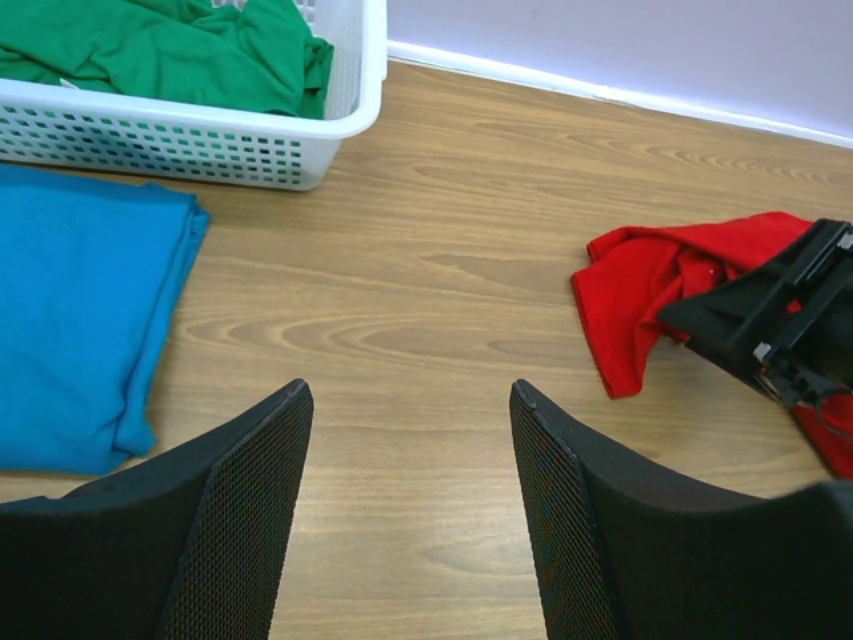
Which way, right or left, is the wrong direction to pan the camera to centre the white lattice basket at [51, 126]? Right.
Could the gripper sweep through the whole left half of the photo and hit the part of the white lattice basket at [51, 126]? Yes.
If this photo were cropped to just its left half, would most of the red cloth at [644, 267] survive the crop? No.
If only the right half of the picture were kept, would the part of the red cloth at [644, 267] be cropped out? No.
